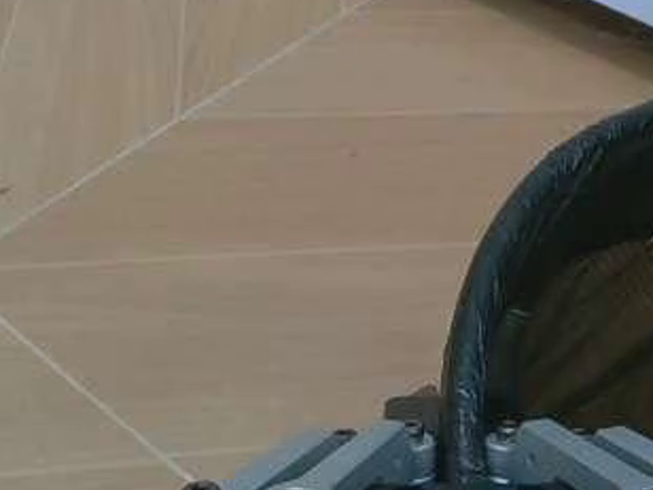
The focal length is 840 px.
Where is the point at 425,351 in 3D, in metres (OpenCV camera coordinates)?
(0.062, 0.066, 0.520)

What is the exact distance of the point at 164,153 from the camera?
0.631m

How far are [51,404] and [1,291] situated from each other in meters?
0.093

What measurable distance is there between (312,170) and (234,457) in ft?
0.764

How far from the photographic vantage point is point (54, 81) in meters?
0.680

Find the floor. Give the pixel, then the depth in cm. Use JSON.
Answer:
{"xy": [47, 168], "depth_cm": 61.7}

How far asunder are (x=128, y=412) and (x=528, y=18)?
51.2 cm

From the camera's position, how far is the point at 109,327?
20.79 inches

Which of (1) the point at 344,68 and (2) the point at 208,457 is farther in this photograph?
(1) the point at 344,68

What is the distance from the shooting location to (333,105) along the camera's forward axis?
2.208 feet

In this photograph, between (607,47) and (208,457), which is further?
(607,47)

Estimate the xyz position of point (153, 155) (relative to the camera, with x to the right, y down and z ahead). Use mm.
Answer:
(-126, -66, 629)

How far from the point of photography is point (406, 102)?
2.224ft

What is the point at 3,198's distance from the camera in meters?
0.595

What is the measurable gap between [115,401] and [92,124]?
0.806ft

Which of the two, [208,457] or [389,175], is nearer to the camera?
[208,457]

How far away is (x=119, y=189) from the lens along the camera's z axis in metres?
0.605

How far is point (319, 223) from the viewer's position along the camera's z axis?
1.930ft
